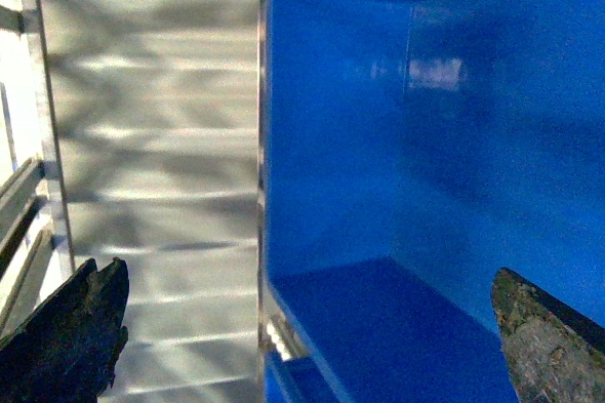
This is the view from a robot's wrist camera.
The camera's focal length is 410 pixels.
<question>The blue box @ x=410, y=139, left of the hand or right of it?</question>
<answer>right</answer>
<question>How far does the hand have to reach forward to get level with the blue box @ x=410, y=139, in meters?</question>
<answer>0.38</answer>
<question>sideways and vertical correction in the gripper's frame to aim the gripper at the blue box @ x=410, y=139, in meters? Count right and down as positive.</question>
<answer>(0.15, 0.13)</answer>
